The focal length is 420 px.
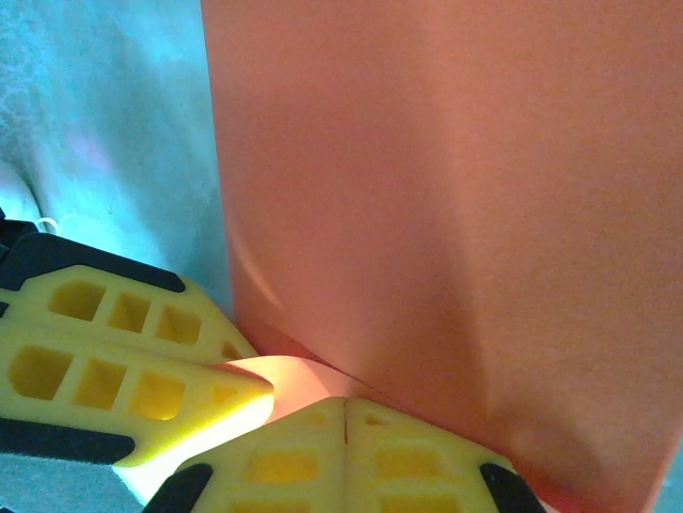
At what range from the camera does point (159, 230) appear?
145 mm

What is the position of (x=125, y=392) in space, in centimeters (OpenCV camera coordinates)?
(-4.6, 2.8, 8.9)

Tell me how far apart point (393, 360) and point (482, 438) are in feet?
0.067

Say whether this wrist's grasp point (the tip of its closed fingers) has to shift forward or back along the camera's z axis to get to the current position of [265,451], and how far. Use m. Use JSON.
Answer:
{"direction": "back", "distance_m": 0.024}

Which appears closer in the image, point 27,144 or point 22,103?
point 22,103

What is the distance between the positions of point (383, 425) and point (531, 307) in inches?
1.39

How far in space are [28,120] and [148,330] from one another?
0.215 metres

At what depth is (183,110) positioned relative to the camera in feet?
0.367

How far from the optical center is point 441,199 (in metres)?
0.064

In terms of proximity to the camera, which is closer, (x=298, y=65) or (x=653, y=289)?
(x=653, y=289)

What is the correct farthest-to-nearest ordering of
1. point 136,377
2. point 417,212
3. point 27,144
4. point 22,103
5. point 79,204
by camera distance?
point 27,144
point 22,103
point 79,204
point 136,377
point 417,212

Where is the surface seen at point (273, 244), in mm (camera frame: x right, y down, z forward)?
(-16, -4, 99)

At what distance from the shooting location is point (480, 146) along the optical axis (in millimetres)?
57

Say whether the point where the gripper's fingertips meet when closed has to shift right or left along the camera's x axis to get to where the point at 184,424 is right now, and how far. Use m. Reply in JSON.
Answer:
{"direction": "left", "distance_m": 0.035}

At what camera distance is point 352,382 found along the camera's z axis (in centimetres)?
9.1

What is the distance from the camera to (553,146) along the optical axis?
0.051 meters

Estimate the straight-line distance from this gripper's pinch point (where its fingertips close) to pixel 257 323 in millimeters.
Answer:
36

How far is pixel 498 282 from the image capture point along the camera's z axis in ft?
0.200

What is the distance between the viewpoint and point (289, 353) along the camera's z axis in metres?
0.106

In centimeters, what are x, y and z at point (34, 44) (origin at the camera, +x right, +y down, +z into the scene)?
(-14.0, -9.9, 19.0)

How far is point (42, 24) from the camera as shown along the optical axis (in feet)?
0.574

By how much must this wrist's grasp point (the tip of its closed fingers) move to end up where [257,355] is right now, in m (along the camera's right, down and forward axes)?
(-0.023, -0.010, 0.018)

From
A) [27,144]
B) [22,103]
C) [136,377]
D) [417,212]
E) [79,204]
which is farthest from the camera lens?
[27,144]

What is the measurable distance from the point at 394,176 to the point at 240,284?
6.2cm

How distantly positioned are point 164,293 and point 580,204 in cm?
9.7

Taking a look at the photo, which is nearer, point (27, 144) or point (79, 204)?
point (79, 204)

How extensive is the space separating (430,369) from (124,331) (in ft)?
0.234
